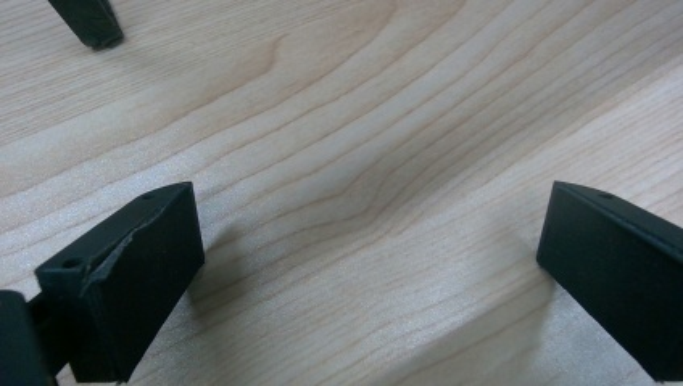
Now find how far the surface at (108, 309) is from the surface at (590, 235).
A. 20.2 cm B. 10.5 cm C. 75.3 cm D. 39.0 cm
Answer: B. 10.5 cm
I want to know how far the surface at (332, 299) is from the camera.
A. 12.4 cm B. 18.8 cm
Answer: A. 12.4 cm
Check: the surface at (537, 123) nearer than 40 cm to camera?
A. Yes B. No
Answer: A. Yes
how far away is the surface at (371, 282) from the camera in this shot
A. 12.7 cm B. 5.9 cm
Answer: A. 12.7 cm
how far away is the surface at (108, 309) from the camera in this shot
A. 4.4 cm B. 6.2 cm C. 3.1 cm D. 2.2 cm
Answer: B. 6.2 cm
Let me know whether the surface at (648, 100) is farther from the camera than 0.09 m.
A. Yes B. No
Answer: A. Yes
